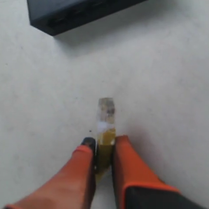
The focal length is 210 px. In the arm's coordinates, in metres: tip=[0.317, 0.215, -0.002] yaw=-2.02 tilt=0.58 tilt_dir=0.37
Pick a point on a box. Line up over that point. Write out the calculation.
Box: at (73, 13)
Where the gripper would land: (105, 152)
Gap right in the image ≈ -0.025 m
Gap up in the image ≈ 0.084 m
Image right, in the arm's axes = (cos(yaw), sin(yaw)) = (cos(-2.02), sin(-2.02)) = (-0.434, -0.901)
Image up, in the arm's axes = (-sin(yaw), cos(yaw)) = (0.901, -0.434)
Move = gap right × image right + gap up × image up = -0.025 × (-0.434, -0.901) + 0.084 × (0.901, -0.434) = (0.087, -0.014) m
Goal = tip + move = (0.317, 0.215) + (0.087, -0.014) = (0.404, 0.201) m
Length of the move = √(0.087² + (-0.014)²) = 0.088 m
Lined up already (within 0.02 m)? 0.088 ≥ 0.02, so no
